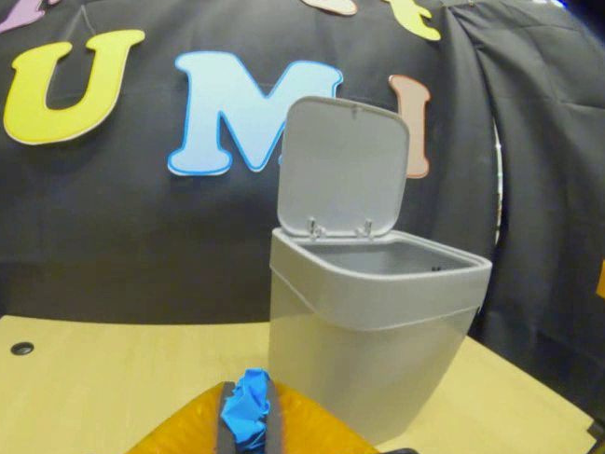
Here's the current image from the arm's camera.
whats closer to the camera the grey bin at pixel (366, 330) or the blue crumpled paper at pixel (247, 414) blue crumpled paper
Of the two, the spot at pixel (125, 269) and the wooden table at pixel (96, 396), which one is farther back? spot at pixel (125, 269)
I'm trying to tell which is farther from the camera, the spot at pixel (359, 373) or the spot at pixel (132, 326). spot at pixel (132, 326)
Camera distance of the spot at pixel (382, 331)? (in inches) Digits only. 9.0
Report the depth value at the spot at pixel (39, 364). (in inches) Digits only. 13.3
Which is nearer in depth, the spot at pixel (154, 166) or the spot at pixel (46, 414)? spot at pixel (46, 414)
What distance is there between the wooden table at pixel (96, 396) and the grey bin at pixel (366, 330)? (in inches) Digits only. 17.4
